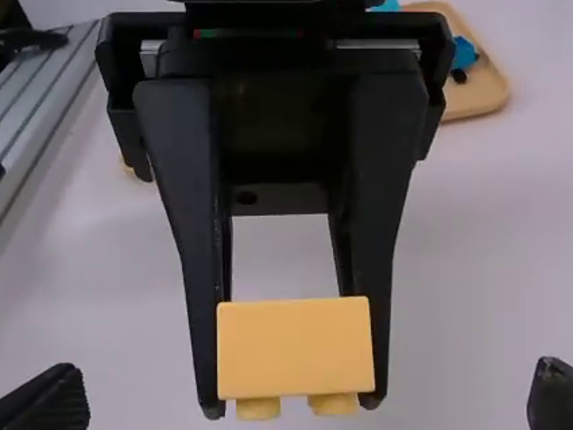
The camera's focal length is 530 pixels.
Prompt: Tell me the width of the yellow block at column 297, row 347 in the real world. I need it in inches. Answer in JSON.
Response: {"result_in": 0.8}

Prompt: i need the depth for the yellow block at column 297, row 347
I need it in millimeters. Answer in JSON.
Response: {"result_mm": 109}

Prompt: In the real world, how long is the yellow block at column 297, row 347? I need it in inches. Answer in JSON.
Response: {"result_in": 1.3}

